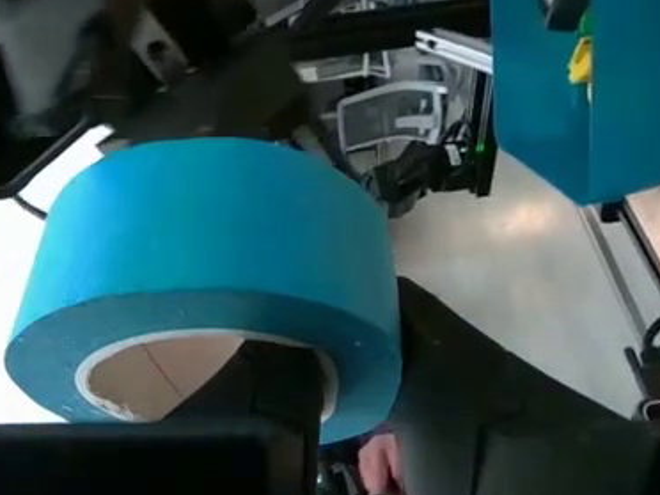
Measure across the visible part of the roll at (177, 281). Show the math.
Physical size ≈ 5.5 cm
Endpoints: (32, 270), (396, 299)
Size in pixels = √((396 - 32)² + (299 - 270)²) = 365 px
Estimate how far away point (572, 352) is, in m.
2.670
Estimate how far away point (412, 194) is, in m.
0.784
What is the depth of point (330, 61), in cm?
61.6
